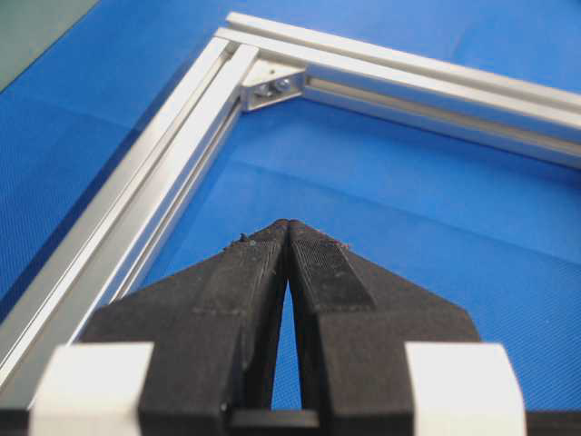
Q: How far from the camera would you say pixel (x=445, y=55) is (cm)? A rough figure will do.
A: approximately 39cm
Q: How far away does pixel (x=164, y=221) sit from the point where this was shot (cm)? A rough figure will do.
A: approximately 27cm
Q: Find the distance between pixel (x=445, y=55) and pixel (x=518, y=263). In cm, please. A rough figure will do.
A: approximately 17cm
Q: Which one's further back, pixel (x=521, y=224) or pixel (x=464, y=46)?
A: pixel (x=464, y=46)
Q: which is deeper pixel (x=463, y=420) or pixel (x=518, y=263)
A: pixel (x=518, y=263)
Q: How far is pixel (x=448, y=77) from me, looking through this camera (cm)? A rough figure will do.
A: approximately 34cm
